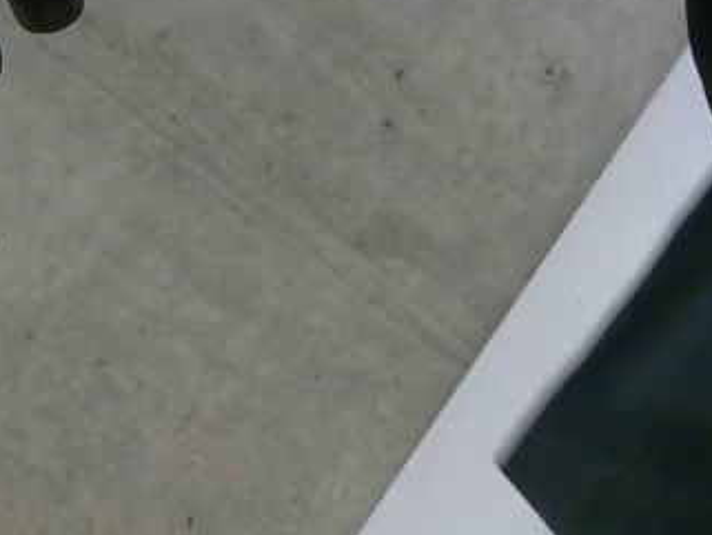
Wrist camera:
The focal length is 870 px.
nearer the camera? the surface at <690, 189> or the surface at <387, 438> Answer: the surface at <690, 189>
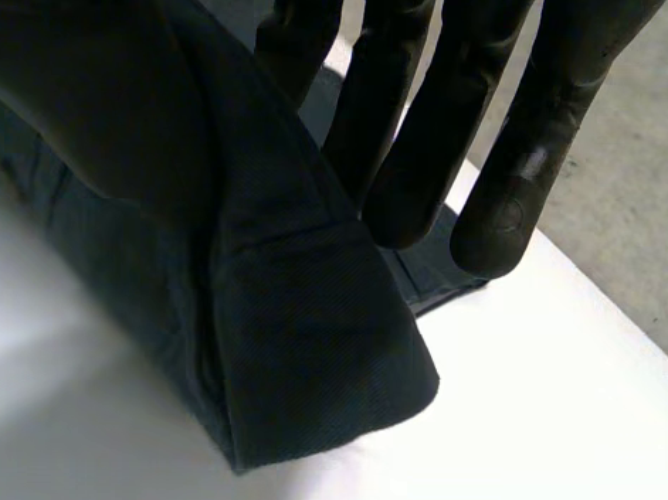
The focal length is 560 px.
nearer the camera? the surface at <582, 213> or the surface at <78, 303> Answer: the surface at <78, 303>
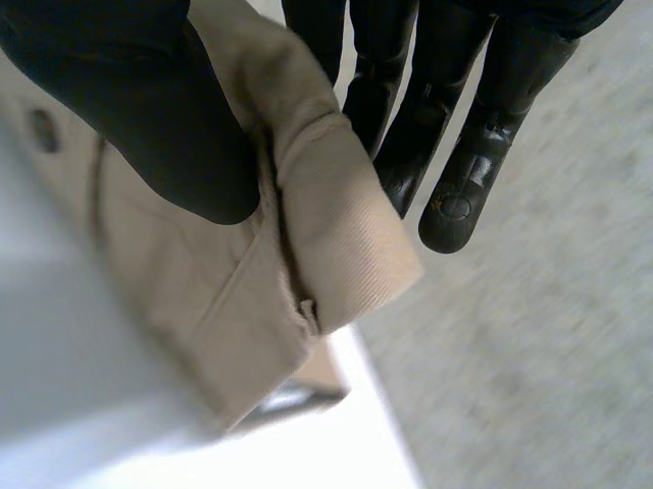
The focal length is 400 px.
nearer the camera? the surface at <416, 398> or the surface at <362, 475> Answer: the surface at <362, 475>
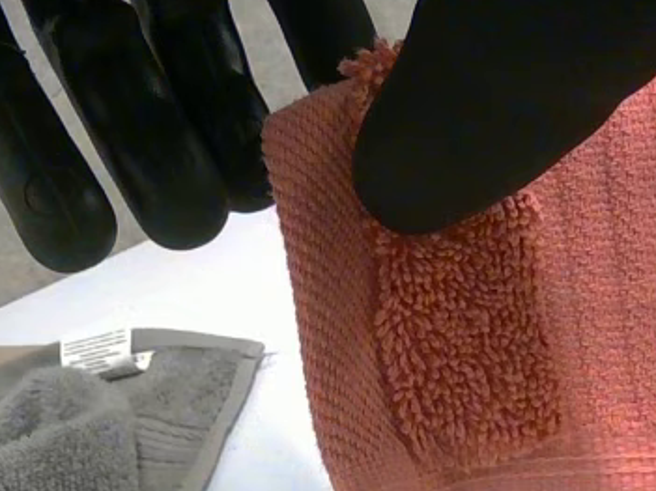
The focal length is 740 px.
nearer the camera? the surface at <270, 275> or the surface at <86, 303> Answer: the surface at <270, 275>
